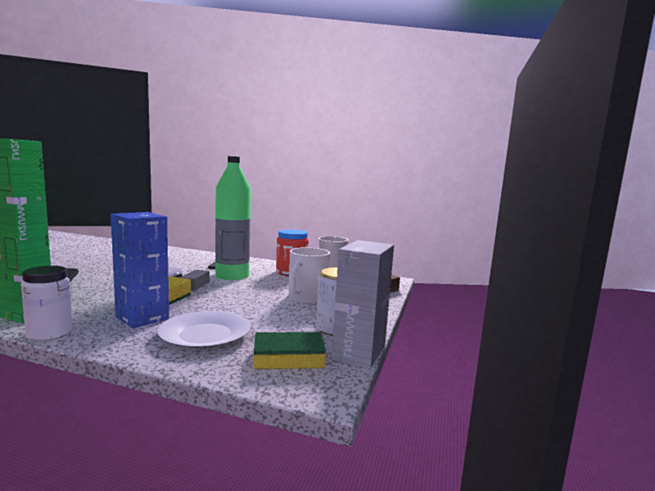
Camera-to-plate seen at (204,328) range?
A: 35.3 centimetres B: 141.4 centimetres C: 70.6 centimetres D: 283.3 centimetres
C
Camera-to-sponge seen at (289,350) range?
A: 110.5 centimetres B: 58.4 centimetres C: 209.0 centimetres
B
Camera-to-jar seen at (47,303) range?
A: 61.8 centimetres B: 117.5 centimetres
A
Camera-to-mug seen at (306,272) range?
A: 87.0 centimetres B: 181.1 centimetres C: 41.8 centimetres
A
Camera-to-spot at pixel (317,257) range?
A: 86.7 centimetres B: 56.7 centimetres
A
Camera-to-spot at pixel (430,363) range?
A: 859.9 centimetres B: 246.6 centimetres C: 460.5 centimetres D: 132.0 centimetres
B
